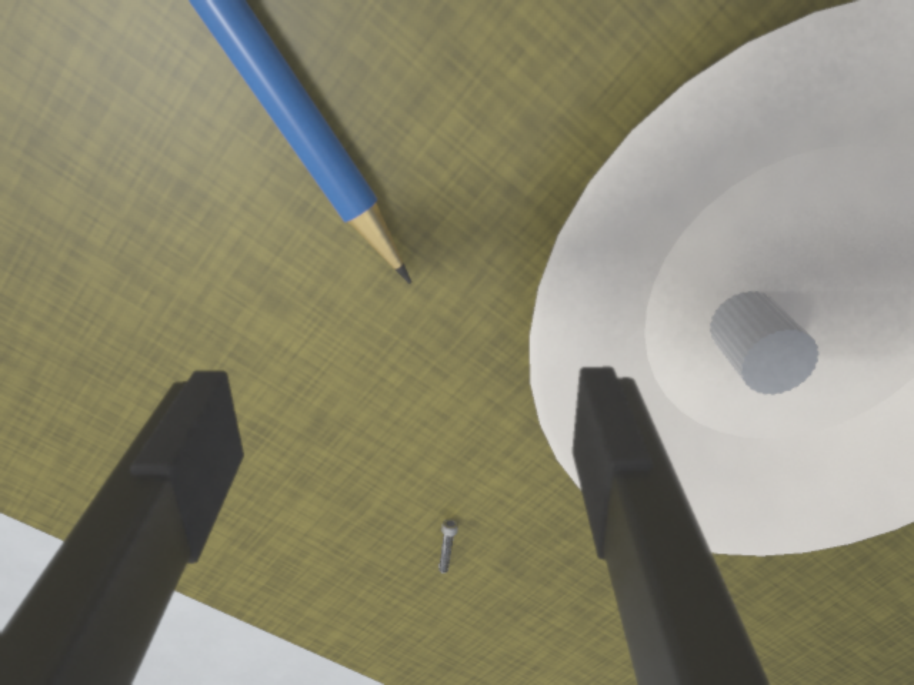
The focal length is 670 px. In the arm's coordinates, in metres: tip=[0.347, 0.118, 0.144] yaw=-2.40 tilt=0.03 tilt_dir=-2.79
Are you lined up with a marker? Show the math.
Marker: at (299, 120)
Going straight down, the gripper lands at: (415, 243)
Error right in the picture: about -0.027 m
Error up in the picture: about 0.038 m
Picture right, in the arm's axes = (cos(yaw), sin(yaw)) = (cos(-2.40), sin(-2.40)) = (-0.737, -0.675)
Picture up, in the arm's axes = (-sin(yaw), cos(yaw)) = (0.675, -0.737)
Move = error right * picture right + error up * picture up = -0.027 * (-0.737, -0.675) + 0.038 * (0.675, -0.737) = (0.046, -0.010) m
Goal = tip + move = (0.347, 0.118) + (0.046, -0.010) = (0.393, 0.108) m
Distance to move = sqrt(0.046^2 + (-0.010)^2) = 0.047 m
Lined up (within 0.02 m)? 0.047 >= 0.02, so no
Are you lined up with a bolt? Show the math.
Bolt: at (447, 543)
Going straight down, the gripper lands at: (415, 243)
Error right in the picture: about 0.008 m
Error up in the picture: about -0.120 m
Picture right, in the arm's axes = (cos(yaw), sin(yaw)) = (cos(-2.40), sin(-2.40)) = (-0.737, -0.675)
Picture up, in the arm's axes = (-sin(yaw), cos(yaw)) = (0.675, -0.737)
Move = error right * picture right + error up * picture up = 0.008 * (-0.737, -0.675) + (-0.120) * (0.675, -0.737) = (-0.087, 0.083) m
Goal = tip + move = (0.347, 0.118) + (-0.087, 0.083) = (0.260, 0.201) m
Distance to move = sqrt((-0.087)^2 + 0.083^2) = 0.120 m
Lined up (within 0.02 m)? 0.120 >= 0.02, so no
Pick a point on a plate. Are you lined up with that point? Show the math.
Plate: at (779, 221)
Going straight down, the gripper lands at: (415, 243)
Error right in the picture: about 0.107 m
Error up in the picture: about 0.006 m
Picture right, in the arm's axes = (cos(yaw), sin(yaw)) = (cos(-2.40), sin(-2.40)) = (-0.737, -0.675)
Picture up, in the arm's axes = (-sin(yaw), cos(yaw)) = (0.675, -0.737)
Move = error right * picture right + error up * picture up = 0.107 * (-0.737, -0.675) + 0.006 * (0.675, -0.737) = (-0.075, -0.077) m
Goal = tip + move = (0.347, 0.118) + (-0.075, -0.077) = (0.272, 0.041) m
Distance to move = sqrt((-0.075)^2 + (-0.077)^2) = 0.107 m
Lined up (within 0.02 m)? 0.107 >= 0.02, so no
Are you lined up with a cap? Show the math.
Cap: at (763, 343)
Going straight down, the gripper lands at: (415, 243)
Error right in the picture: about 0.098 m
Error up in the picture: about -0.020 m
Picture right, in the arm's axes = (cos(yaw), sin(yaw)) = (cos(-2.40), sin(-2.40)) = (-0.737, -0.675)
Picture up, in the arm's axes = (-sin(yaw), cos(yaw)) = (0.675, -0.737)
Move = error right * picture right + error up * picture up = 0.098 * (-0.737, -0.675) + (-0.020) * (0.675, -0.737) = (-0.086, -0.051) m
Goal = tip + move = (0.347, 0.118) + (-0.086, -0.051) = (0.261, 0.067) m
Distance to move = sqrt((-0.086)^2 + (-0.051)^2) = 0.100 m
Lined up (within 0.02 m)? 0.100 >= 0.02, so no
